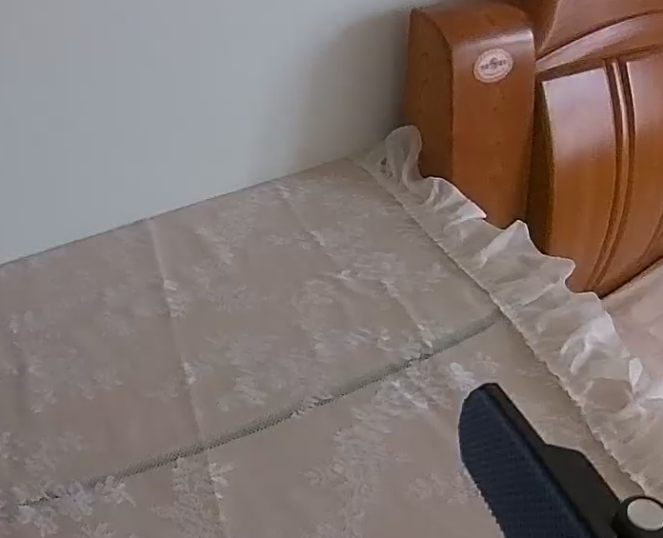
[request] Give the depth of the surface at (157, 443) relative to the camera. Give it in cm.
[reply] Along the camera's viewing axis, the surface at (157, 443) is 42.7 centimetres out.
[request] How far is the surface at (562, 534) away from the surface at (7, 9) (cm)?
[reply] distance from the surface at (562, 534) to the surface at (7, 9) is roughly 54.6 centimetres
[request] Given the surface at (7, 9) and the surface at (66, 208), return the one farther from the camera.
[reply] In terms of distance to the camera, between the surface at (7, 9) and the surface at (66, 208) the larger belongs to the surface at (66, 208).
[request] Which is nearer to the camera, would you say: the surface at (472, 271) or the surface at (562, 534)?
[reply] Of the surface at (472, 271) and the surface at (562, 534), nearest the camera position is the surface at (562, 534).
